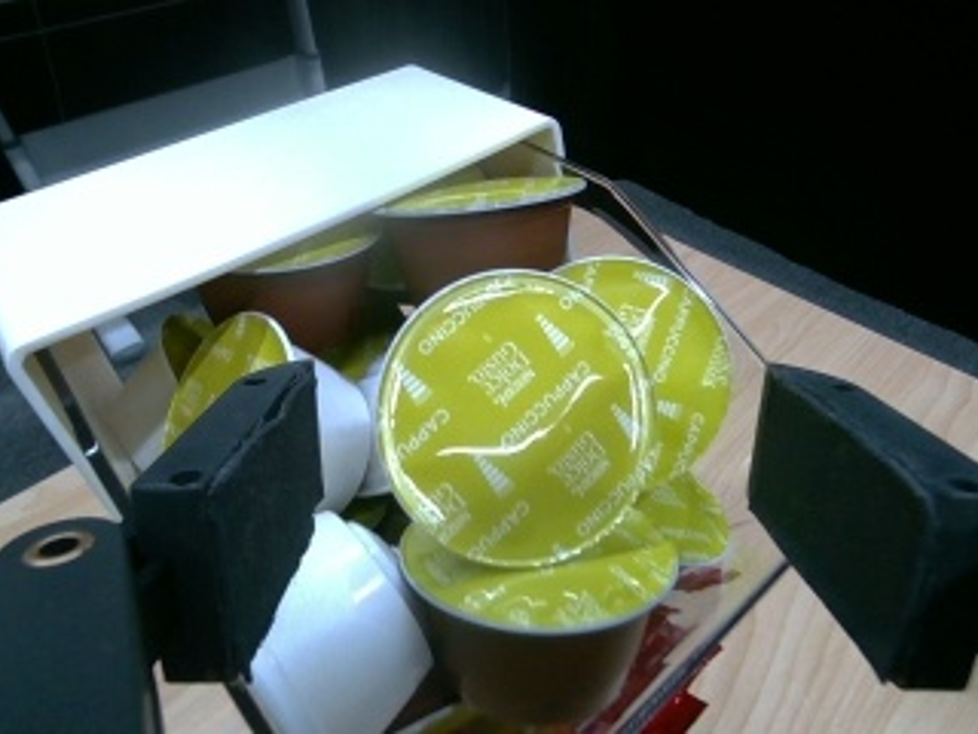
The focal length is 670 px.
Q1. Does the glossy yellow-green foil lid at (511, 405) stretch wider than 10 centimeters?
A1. No.

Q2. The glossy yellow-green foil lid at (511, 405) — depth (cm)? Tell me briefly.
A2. Around 12.0 centimeters.

